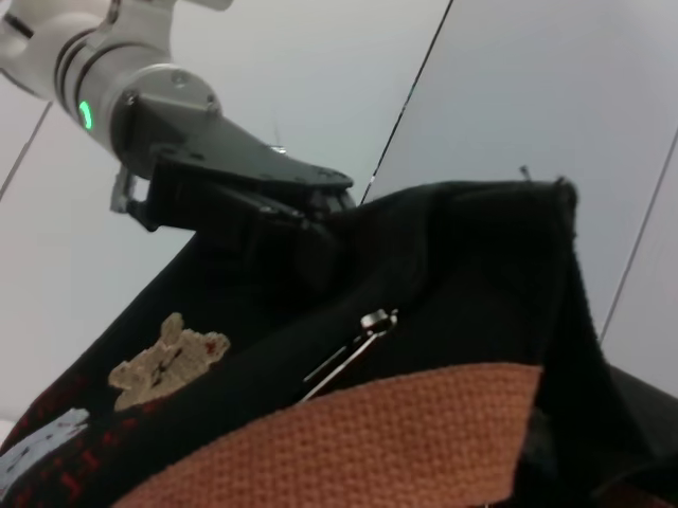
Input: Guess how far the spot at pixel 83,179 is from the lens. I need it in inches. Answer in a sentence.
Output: Measured from the camera, the spot at pixel 83,179 is 26.9 in away.
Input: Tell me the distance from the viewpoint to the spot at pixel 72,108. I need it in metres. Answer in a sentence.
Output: The camera sees the spot at pixel 72,108 at a depth of 0.352 m.
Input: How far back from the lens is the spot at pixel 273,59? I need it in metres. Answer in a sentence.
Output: From the viewpoint of this photo, the spot at pixel 273,59 is 0.785 m away.
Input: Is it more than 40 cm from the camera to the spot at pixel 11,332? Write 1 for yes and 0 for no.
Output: 1
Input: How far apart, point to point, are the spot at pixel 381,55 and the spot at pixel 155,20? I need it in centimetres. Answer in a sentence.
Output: The direct distance between the spot at pixel 381,55 and the spot at pixel 155,20 works out to 57.0 cm.
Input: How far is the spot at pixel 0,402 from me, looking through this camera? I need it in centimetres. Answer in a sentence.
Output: From the lens, the spot at pixel 0,402 is about 67.6 cm away.
